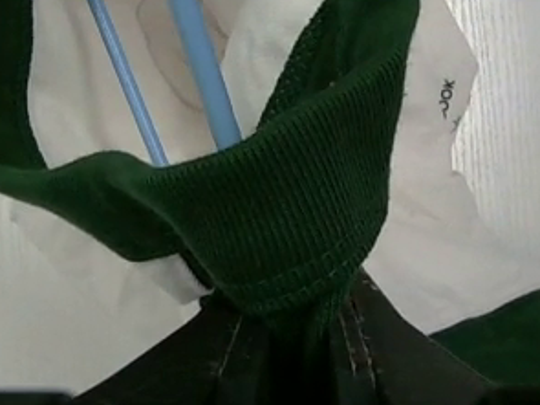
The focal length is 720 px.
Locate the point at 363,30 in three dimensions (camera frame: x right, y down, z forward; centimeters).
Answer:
(1.6, -2.9, 11.9)

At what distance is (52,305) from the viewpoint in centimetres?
36.0

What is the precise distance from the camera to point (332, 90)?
10.0 centimetres

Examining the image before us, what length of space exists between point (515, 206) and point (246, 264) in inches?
11.66

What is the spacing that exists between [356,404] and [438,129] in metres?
0.293

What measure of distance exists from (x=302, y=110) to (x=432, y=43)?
27.2 centimetres

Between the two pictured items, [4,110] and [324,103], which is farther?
[4,110]

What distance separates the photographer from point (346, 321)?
10.4cm

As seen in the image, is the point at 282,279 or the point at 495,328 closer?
the point at 282,279

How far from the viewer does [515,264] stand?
364 millimetres

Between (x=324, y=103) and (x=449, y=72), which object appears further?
(x=449, y=72)

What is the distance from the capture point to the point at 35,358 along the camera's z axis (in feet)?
1.173

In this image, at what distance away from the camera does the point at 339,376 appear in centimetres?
8.6

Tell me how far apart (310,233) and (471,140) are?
0.952 feet

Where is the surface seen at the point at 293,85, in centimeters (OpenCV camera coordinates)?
(0.5, -2.2, 13.5)

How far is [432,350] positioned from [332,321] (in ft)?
0.061

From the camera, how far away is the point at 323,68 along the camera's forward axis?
134 mm

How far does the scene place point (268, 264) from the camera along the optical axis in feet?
0.336

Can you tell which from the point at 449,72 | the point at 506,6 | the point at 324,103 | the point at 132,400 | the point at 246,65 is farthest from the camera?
the point at 506,6

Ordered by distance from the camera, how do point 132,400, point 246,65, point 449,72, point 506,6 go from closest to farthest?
1. point 132,400
2. point 246,65
3. point 449,72
4. point 506,6

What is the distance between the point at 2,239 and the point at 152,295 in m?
0.080

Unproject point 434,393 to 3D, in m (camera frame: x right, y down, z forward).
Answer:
(0.018, 0.020, 0.077)

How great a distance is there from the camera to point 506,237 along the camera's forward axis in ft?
1.203
